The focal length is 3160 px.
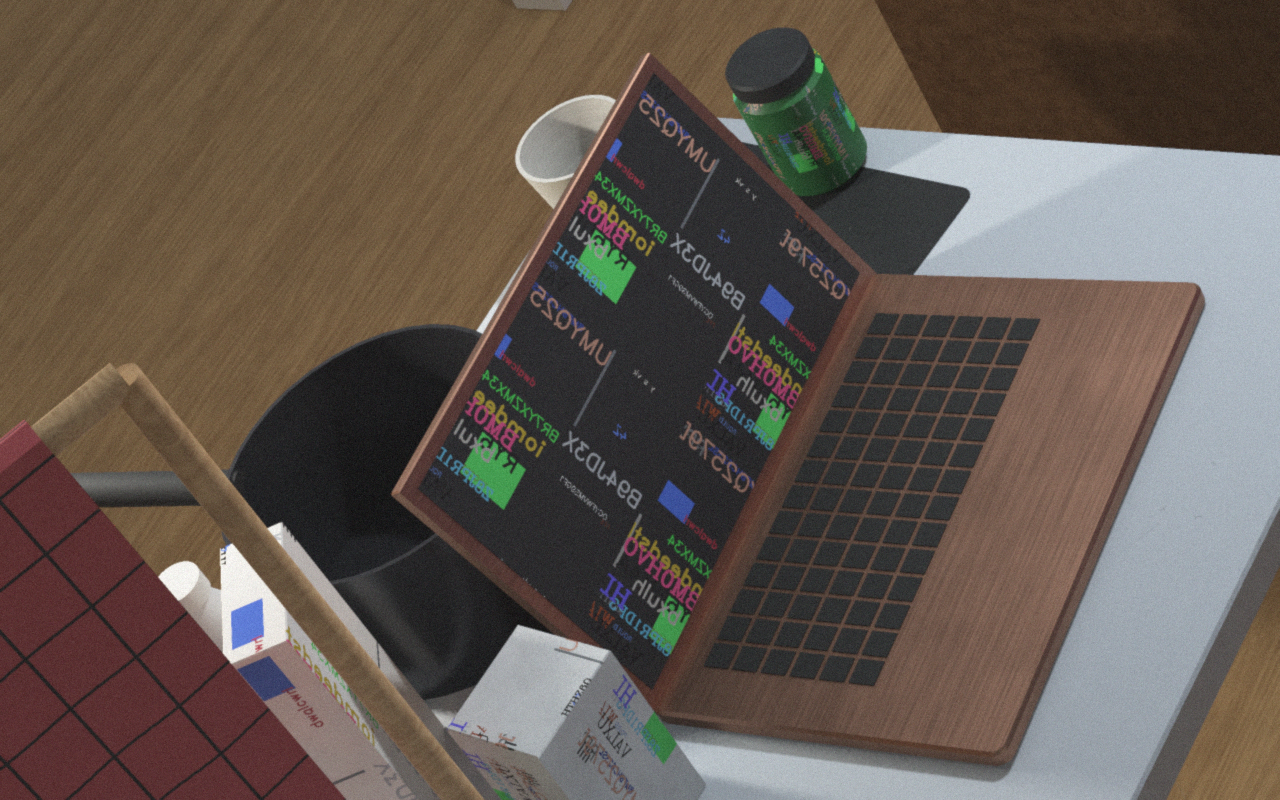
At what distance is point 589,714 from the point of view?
1.64 meters

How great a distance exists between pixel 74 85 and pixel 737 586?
101.03 inches

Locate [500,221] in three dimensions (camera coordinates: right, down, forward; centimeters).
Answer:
(-15.8, -20.2, 357.3)

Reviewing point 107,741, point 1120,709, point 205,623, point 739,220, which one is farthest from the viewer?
point 739,220

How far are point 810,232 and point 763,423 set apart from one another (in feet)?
0.42

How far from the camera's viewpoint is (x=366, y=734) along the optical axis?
5.604 feet

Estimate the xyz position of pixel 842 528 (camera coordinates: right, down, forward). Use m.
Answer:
(0.115, 0.073, 1.789)

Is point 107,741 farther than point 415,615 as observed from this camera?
No

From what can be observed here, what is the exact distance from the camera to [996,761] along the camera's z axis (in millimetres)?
1638

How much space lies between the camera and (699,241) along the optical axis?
184.1 centimetres

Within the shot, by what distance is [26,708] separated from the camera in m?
1.43

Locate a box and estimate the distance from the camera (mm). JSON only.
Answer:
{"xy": [315, 684], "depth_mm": 1675}

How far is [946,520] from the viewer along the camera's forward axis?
175.9 cm

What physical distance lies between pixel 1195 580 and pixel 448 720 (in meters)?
0.45

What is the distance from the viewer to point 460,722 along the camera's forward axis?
5.433 ft

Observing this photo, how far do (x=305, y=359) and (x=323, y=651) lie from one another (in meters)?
2.06

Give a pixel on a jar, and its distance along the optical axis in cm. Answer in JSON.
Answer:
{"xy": [795, 111], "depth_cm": 196.0}

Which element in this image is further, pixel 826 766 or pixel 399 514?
pixel 399 514

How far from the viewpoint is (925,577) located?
1737mm
